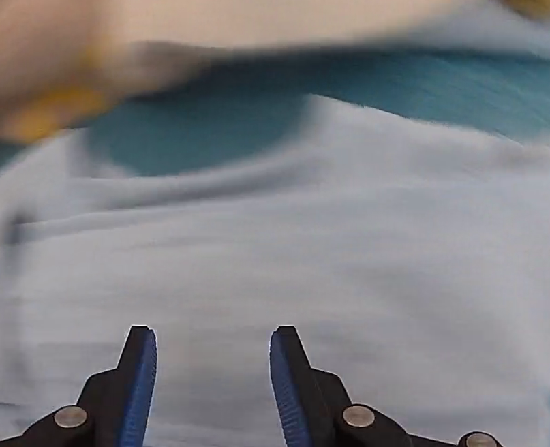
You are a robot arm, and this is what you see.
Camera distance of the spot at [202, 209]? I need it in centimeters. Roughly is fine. 20
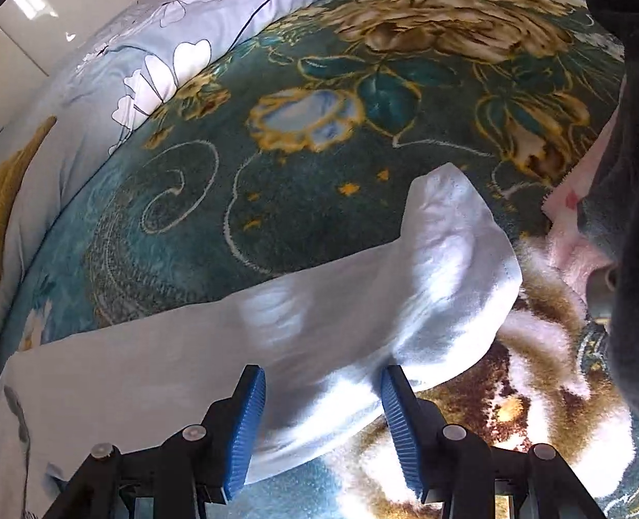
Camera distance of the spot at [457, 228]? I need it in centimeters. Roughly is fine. 14
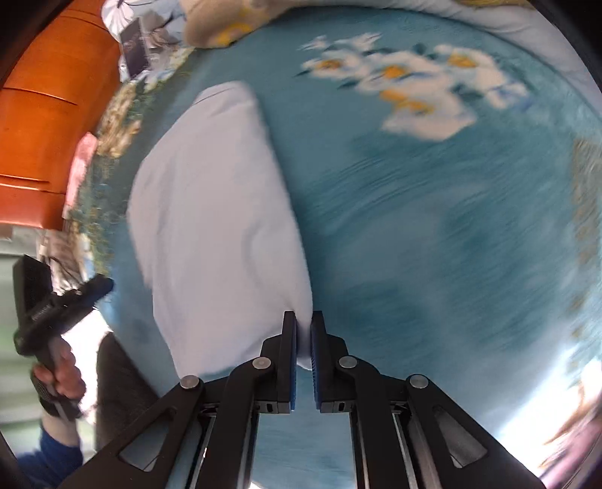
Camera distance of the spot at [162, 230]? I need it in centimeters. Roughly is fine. 21
